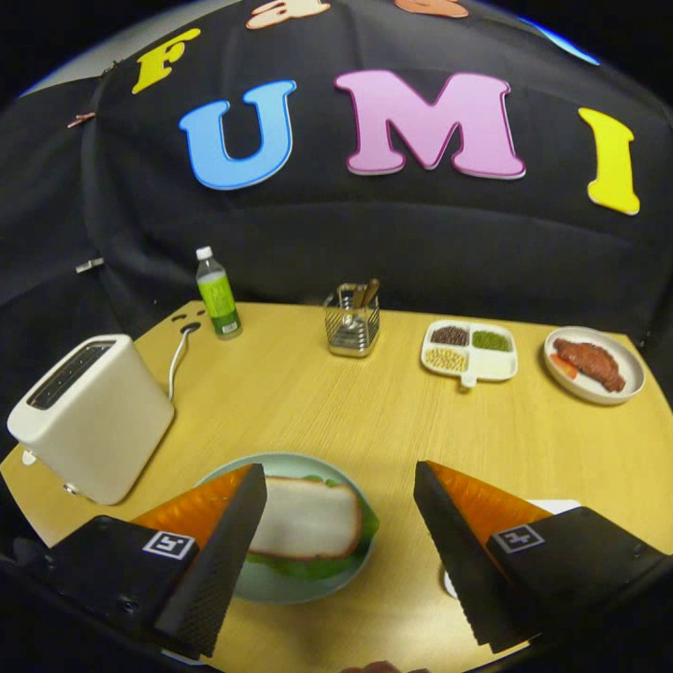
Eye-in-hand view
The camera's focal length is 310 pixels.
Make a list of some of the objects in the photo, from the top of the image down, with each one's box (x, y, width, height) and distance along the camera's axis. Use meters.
1. blue letter U: [179, 80, 117, 111]; 0.565 m
2. green plastic bottle: [196, 246, 46, 93]; 0.533 m
3. metal wire basket: [323, 283, 57, 74]; 0.505 m
4. white divided tray: [421, 320, 97, 68]; 0.444 m
5. cooked meat: [553, 338, 72, 54]; 0.382 m
6. sandwich: [247, 476, 132, 104]; 0.239 m

